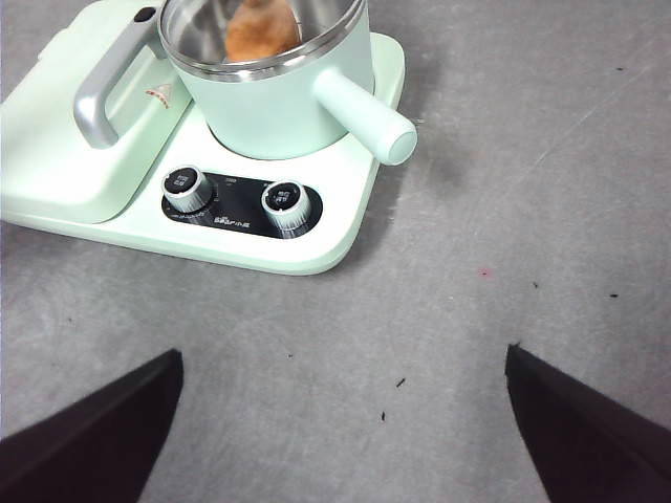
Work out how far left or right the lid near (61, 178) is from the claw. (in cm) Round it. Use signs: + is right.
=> -22
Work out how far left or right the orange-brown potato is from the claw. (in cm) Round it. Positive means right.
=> -6
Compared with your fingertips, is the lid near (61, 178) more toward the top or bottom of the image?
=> top
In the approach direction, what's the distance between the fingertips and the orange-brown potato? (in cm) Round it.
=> 28
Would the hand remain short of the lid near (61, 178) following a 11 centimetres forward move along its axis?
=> yes
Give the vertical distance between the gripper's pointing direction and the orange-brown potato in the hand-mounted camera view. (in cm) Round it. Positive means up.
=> 10
